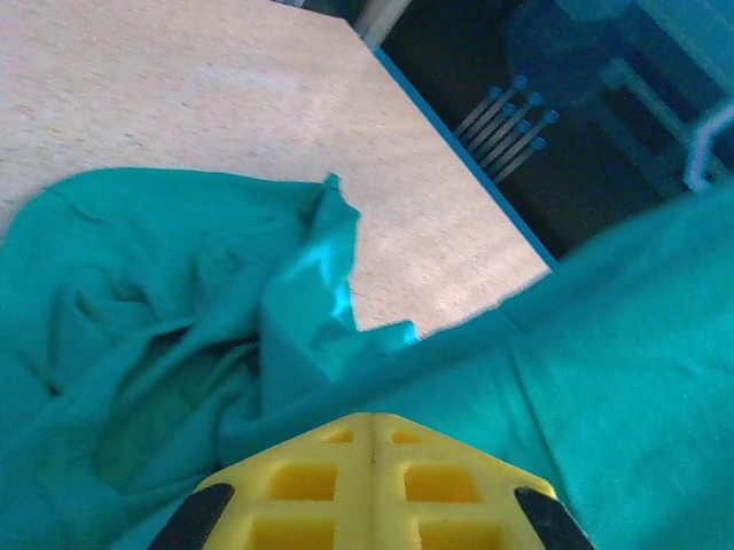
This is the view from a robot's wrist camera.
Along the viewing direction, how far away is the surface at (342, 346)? 28.0 centimetres
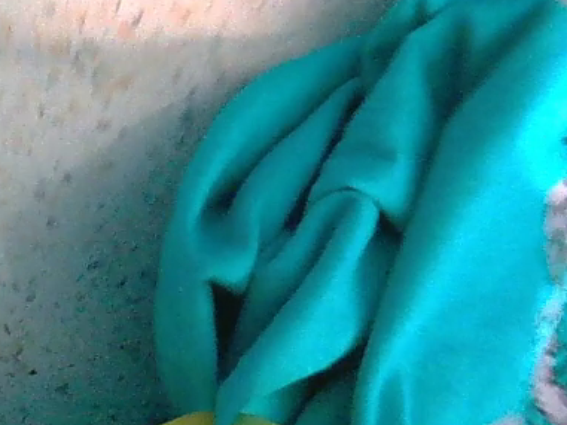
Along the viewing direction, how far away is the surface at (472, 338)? 12.0 centimetres
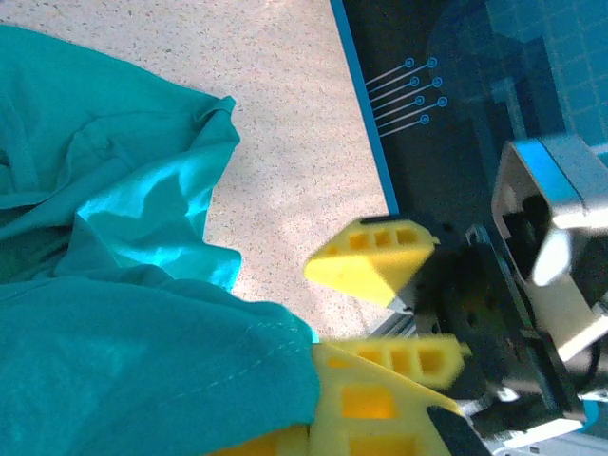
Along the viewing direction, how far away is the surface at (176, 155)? 31.5 centimetres
